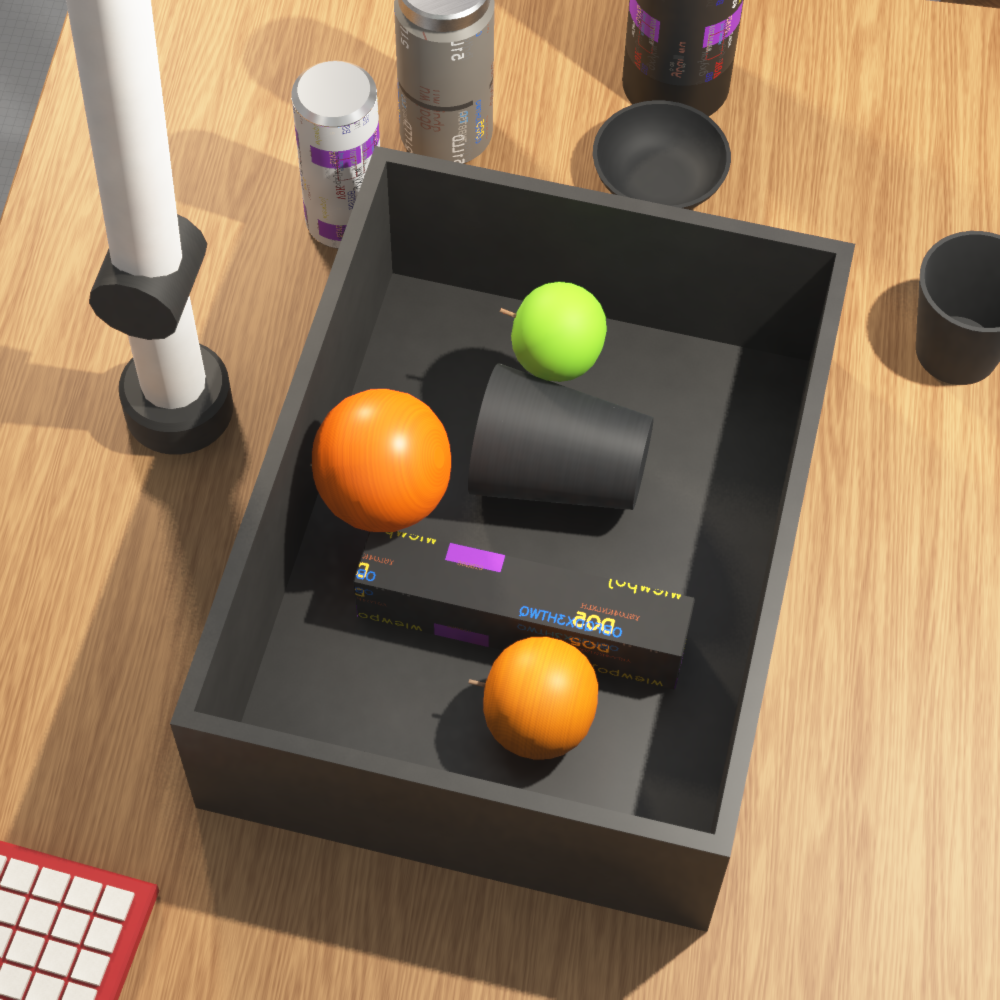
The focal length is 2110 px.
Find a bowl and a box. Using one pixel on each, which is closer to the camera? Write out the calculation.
Bowl: at (662, 154), depth ≈ 145.1 cm
Box: at (522, 605), depth ≈ 122.7 cm
Comparison: 122.7 < 145.1
Answer: box
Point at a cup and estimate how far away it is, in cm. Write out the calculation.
Position in the image: (556, 444)
Edges: (476, 427), (645, 463)
Size in the image = sqrt((645 - 476)^2 + (463 - 427)^2) = 173 px
Real size ≈ 10.3 cm
Distance = focal length * real size / size in the image = 2110 * 10.3 / 173 = 125.6 cm
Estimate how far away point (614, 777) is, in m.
1.22
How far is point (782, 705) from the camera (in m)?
1.25
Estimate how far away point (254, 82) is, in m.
1.48
